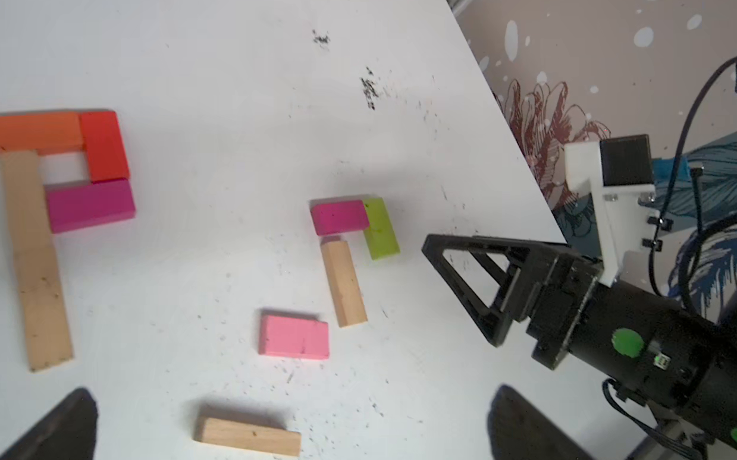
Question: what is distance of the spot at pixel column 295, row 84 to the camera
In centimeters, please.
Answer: About 46.2 centimeters.

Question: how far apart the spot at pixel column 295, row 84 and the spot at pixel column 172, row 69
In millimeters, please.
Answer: About 147 millimeters.

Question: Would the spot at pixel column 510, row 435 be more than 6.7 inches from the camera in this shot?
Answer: No.

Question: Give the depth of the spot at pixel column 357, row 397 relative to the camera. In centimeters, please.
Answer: About 38.5 centimeters.

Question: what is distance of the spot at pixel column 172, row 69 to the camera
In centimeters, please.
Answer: About 36.7 centimeters.

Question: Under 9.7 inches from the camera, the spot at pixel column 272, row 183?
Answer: No.

